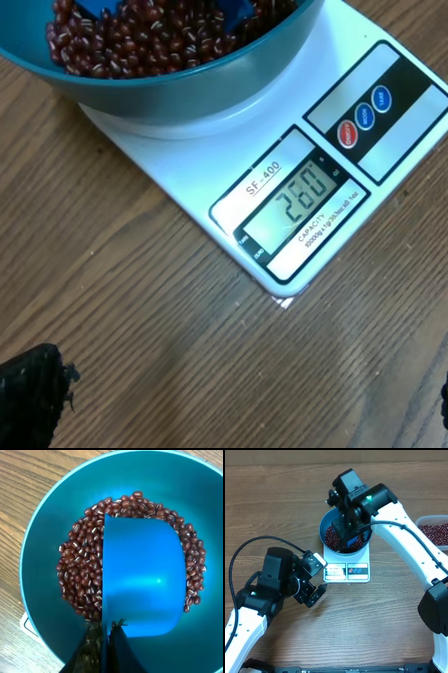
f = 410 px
Operator: How far does the TCP still need to travel forward to reach the level of the scale at 189,163 (millimeters)? Number only.
Robot: 137
Operator: Operator question: is the scale at 189,163 to the gripper's left in this view? (yes/no)
Robot: yes
Operator: How far do you have to raise or lower the gripper, in its own frame, to point straight at the scale at 189,163 (millimeters)?
Robot: 7 up
